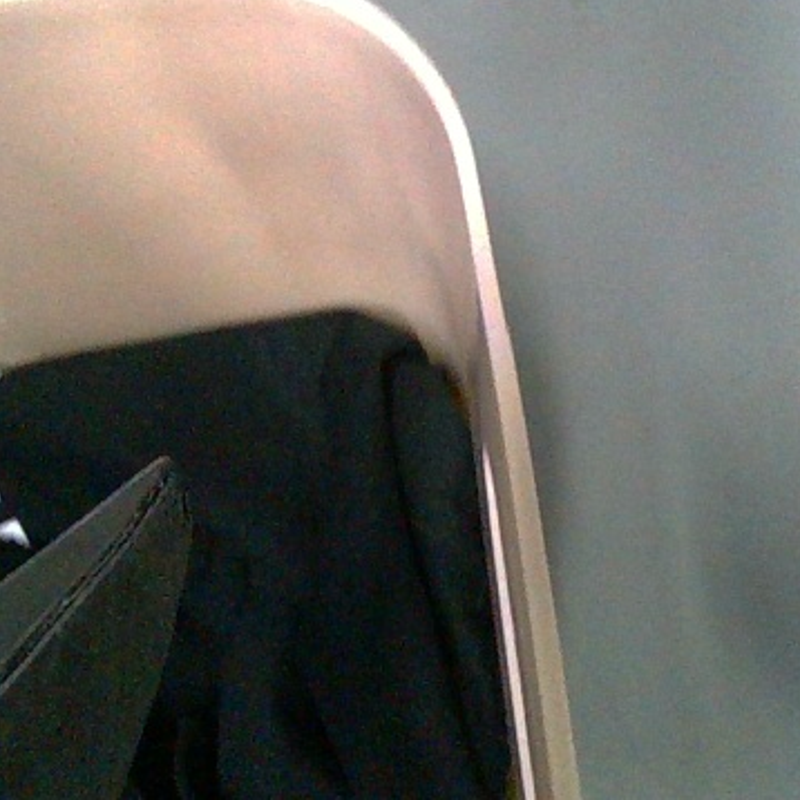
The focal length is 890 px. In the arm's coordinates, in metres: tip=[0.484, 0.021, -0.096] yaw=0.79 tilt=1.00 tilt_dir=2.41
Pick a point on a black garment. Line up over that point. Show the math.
Black garment: at (325, 593)
Spot straight below the gripper: (532, 651)
Offset right in the image ≈ -0.061 m
Offset up in the image ≈ 0.009 m
Image right, in the arm's axes = (cos(yaw), sin(yaw)) = (cos(0.79), sin(0.79)) = (0.704, 0.710)
Image up, in the arm's axes = (-sin(yaw), cos(yaw)) = (-0.710, 0.704)
Move = offset right × image right + offset up × image up = -0.061 × (0.704, 0.710) + 0.009 × (-0.710, 0.704) = (-0.049, -0.037) m
New position = tip + move = (0.484, 0.021) + (-0.049, -0.037) = (0.435, -0.016) m
Length of the move = √((-0.049)² + (-0.037)²) = 0.061 m
Lined up before the move (within 0.02 m)? 0.061 ≥ 0.02, so no
